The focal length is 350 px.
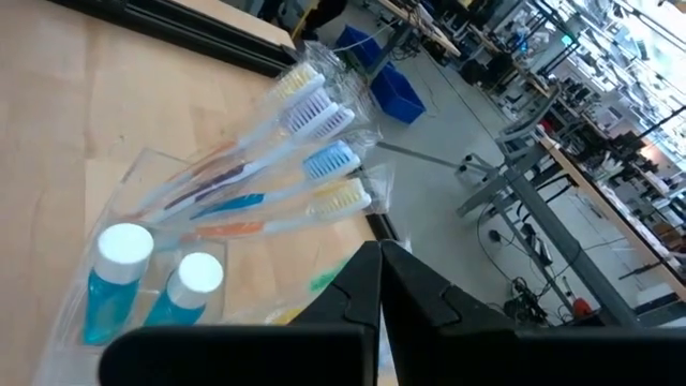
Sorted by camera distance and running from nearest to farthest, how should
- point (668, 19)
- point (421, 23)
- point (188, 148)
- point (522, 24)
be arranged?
point (188, 148) < point (421, 23) < point (668, 19) < point (522, 24)

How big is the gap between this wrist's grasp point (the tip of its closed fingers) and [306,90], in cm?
11.2

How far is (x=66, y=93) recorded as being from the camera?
0.299 metres

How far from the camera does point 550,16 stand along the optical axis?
4.365 m

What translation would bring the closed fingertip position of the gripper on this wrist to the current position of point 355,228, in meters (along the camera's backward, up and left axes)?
(-0.320, -0.023, -0.002)

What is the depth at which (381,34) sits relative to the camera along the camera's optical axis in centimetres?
328.5

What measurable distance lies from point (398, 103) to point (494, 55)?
8.736ft

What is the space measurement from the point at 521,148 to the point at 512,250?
91.5cm

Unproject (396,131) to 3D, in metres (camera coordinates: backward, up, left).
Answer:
(-2.995, 0.549, -0.441)

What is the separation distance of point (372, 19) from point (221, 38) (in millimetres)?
3709

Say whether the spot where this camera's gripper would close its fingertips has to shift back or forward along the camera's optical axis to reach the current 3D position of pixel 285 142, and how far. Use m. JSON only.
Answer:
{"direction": "forward", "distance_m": 0.085}

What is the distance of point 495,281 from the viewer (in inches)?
94.98

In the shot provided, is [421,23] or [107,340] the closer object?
[107,340]

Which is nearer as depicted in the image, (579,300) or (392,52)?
(579,300)

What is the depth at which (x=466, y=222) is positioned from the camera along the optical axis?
2725 millimetres

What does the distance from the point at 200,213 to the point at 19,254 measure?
115mm

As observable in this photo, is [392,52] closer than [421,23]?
No

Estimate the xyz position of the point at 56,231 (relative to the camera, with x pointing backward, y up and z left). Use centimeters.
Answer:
(-23.1, -2.4, 19.4)

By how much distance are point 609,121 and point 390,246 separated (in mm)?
5027

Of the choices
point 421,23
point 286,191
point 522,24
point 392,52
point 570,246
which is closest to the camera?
point 286,191

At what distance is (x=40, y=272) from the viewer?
0.696 ft

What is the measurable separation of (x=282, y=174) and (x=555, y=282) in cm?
272.7

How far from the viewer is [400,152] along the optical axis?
109.40 inches

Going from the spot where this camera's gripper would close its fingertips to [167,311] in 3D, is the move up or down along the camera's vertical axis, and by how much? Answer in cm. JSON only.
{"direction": "down", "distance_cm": 4.2}

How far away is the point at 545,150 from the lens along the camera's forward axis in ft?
7.901

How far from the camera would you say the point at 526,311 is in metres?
2.322

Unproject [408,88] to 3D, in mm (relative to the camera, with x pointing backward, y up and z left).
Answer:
(-3195, 981, -590)
